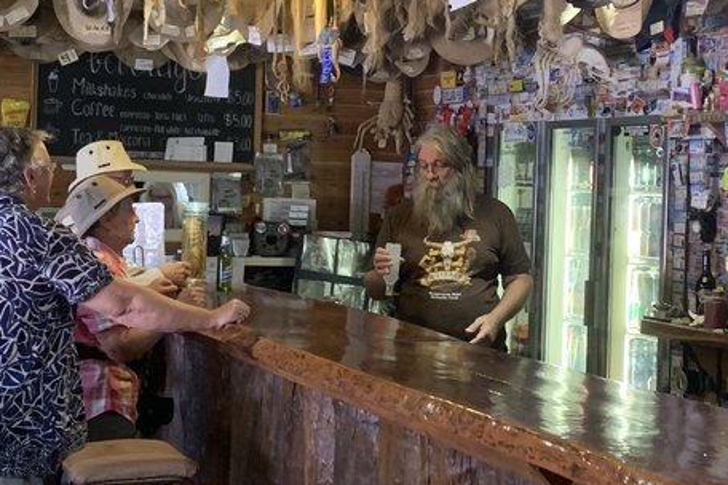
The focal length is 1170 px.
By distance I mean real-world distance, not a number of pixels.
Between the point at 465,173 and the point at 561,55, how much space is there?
2.15 meters

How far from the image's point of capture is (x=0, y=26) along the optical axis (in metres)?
7.17

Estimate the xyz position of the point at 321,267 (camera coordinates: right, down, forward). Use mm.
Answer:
(-287, 168, 7961)

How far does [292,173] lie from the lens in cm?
881

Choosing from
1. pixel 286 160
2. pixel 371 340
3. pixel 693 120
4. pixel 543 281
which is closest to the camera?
pixel 371 340

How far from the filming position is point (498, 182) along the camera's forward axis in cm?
769

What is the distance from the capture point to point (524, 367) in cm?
276

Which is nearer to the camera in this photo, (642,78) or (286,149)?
(642,78)

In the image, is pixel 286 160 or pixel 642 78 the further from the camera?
pixel 286 160

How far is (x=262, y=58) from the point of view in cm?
851

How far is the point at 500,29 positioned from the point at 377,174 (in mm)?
3804

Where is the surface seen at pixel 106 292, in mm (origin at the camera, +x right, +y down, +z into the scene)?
(-649, 126, 2965)

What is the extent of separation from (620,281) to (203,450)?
3336mm

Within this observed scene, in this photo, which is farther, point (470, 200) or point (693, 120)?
point (693, 120)

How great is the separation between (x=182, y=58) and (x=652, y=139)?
327cm

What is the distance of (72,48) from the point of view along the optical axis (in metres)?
7.98

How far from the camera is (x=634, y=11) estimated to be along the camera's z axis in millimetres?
4816

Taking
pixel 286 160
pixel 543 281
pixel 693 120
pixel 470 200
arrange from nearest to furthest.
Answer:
pixel 470 200 < pixel 693 120 < pixel 543 281 < pixel 286 160

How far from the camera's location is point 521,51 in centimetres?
752

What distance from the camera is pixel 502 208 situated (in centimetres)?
480

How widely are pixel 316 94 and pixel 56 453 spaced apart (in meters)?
6.04

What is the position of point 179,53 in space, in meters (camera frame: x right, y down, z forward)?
(-1.24, -1.27, 7.84)

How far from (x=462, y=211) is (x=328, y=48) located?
1.92 meters
